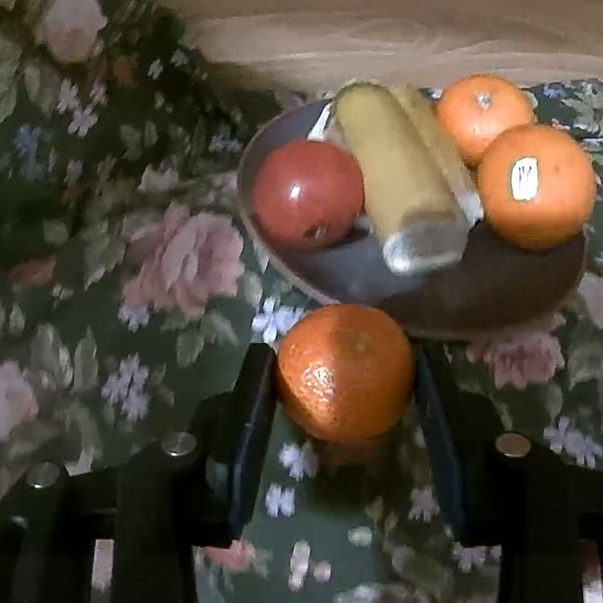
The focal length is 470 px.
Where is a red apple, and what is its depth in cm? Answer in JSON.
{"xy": [306, 193], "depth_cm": 18.7}
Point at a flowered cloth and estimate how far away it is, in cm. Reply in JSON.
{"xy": [45, 280], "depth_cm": 18.4}
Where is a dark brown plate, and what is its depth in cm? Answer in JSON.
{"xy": [469, 303], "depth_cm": 20.6}
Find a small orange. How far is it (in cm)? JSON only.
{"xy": [346, 371], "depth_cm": 10.5}
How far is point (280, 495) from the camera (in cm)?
14.4
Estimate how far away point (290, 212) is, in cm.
18.9
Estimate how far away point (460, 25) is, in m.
0.34
